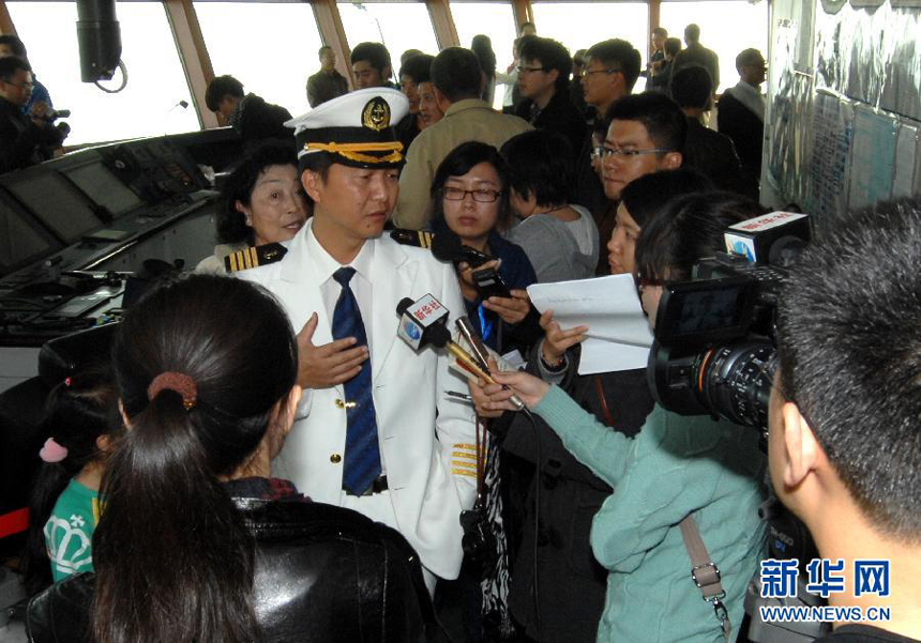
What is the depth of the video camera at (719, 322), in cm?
123.3
